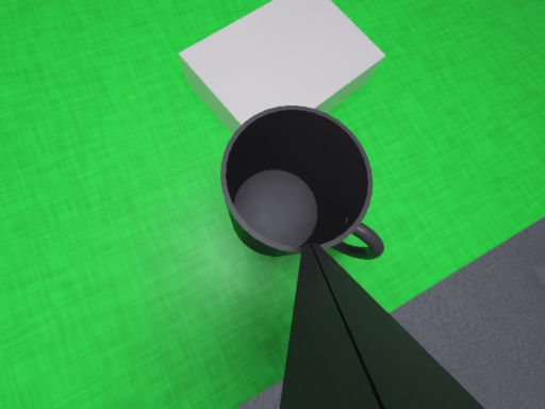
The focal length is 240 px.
### Find the depth of the mug @ 298,183. Give it in meters. Return JSON.
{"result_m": 0.251}

### is pixel 335,221 further away than 0.1 metres from cam
Return JSON.
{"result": true}

### How far into the scene is the box @ 280,61, counting from the camera? Give it in meters. Return JSON.
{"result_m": 0.239}

### What's the distance from my viewpoint to pixel 505,383? Give it in meters. Return JSON.
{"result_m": 1.121}

### Would pixel 442,303 be farther from the viewpoint than pixel 52,238? Return JSON.
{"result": true}

### Length of the straight line joining the box @ 280,61 and the mug @ 298,183? Give it in meters. Return JSON.
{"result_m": 0.121}

### Find the depth of pixel 464,135. Give it in meters. Return JSON.
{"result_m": 0.294}

### Let me know the depth of pixel 423,98. Give it in meters. Return JSON.
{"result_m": 0.299}

